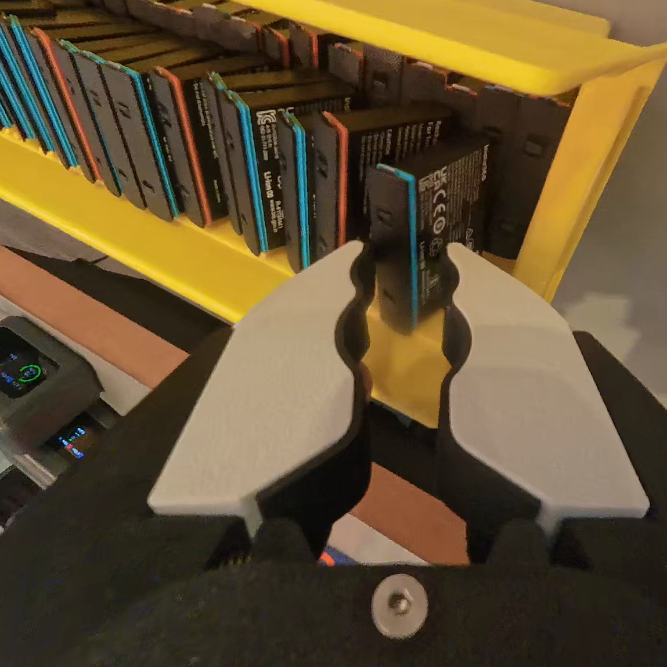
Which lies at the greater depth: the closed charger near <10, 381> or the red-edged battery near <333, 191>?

The closed charger.

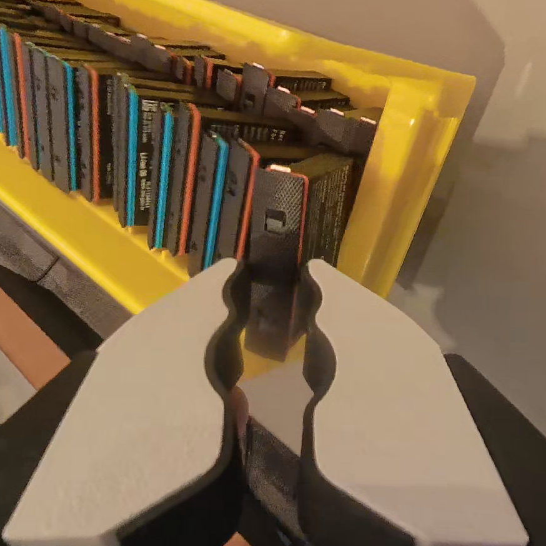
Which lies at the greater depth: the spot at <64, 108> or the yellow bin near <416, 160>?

The spot at <64, 108>.

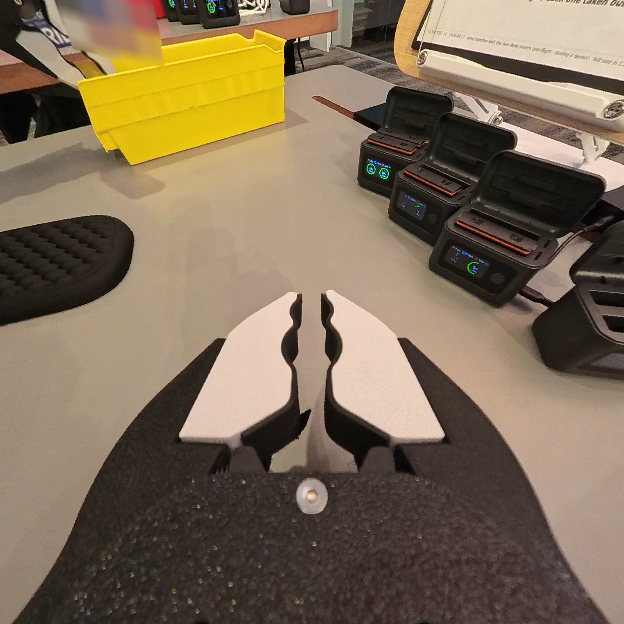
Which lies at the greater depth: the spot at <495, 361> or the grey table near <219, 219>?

The grey table near <219, 219>.

